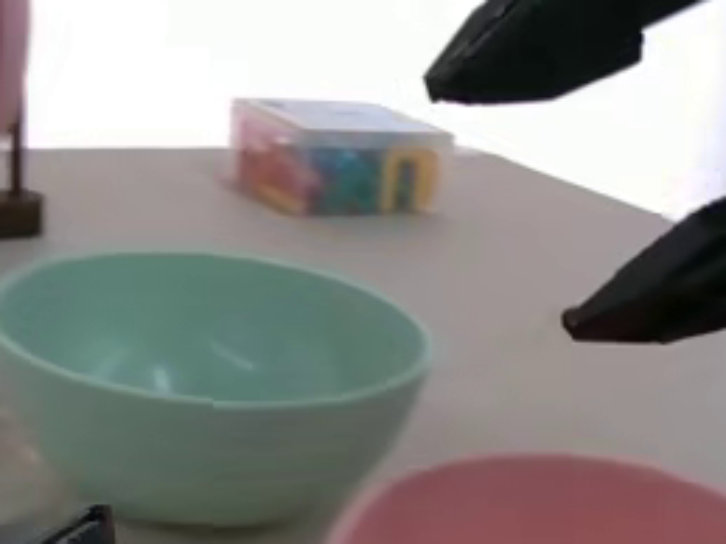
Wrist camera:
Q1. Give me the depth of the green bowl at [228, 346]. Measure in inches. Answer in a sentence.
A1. The z-distance from the camera to the green bowl at [228, 346] is 15.6in.

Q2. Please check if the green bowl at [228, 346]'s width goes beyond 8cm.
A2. yes

